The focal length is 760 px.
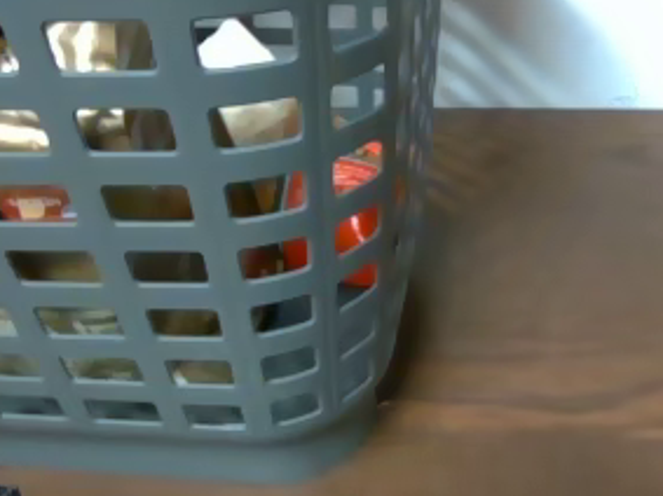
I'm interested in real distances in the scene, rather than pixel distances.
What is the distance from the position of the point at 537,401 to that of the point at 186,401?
0.155 m

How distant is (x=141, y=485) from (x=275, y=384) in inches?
3.80

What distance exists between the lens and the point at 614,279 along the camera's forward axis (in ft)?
1.317

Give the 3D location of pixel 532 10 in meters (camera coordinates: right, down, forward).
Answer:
(0.152, -0.179, 0.560)

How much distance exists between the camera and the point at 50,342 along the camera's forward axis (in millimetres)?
262

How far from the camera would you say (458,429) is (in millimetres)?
325

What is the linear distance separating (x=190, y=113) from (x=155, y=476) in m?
0.184

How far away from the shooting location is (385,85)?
22.0 centimetres

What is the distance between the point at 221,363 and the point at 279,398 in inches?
0.92

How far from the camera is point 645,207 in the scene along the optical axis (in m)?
0.462

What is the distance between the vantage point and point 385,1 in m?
0.207

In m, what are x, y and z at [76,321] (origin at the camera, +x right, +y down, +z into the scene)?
(-0.081, 0.024, 0.258)

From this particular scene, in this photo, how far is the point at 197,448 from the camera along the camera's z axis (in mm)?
300

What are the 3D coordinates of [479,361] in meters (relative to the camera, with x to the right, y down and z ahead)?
(0.072, 0.055, 0.360)

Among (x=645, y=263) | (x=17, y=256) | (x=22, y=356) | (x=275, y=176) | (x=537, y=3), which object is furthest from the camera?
(x=537, y=3)

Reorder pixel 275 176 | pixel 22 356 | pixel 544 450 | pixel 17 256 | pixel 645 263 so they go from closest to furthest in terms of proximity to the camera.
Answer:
pixel 275 176 → pixel 17 256 → pixel 22 356 → pixel 544 450 → pixel 645 263

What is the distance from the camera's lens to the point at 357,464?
31.6 centimetres

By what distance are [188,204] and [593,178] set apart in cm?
34.9

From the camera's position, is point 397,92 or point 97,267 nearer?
point 397,92

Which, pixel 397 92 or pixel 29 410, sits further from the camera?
pixel 29 410

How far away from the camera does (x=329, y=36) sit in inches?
7.67

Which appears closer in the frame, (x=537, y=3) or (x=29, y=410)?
(x=29, y=410)

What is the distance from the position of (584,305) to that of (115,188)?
0.256m
